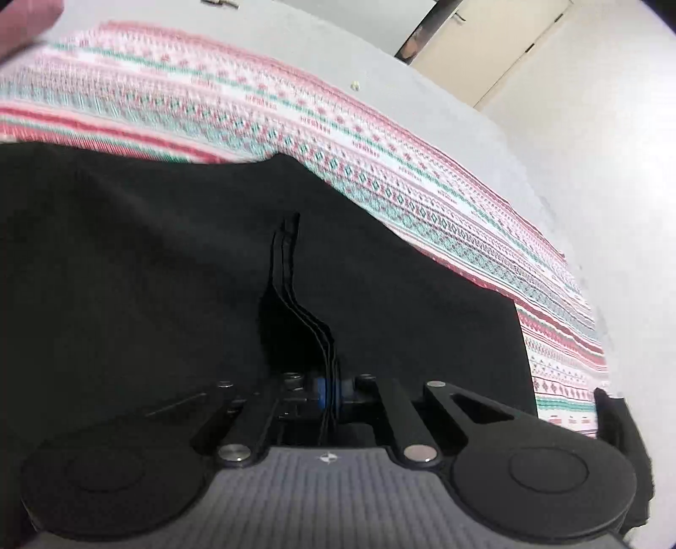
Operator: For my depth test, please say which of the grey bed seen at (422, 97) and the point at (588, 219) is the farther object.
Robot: the point at (588, 219)
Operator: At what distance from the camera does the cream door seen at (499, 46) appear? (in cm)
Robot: around 169.9 centimetres
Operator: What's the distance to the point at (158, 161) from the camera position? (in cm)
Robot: around 18.9 centimetres
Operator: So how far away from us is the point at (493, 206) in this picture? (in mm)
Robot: around 528 millimetres
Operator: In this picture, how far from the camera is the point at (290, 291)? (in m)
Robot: around 0.188 metres
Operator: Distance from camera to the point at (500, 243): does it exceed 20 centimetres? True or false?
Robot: true
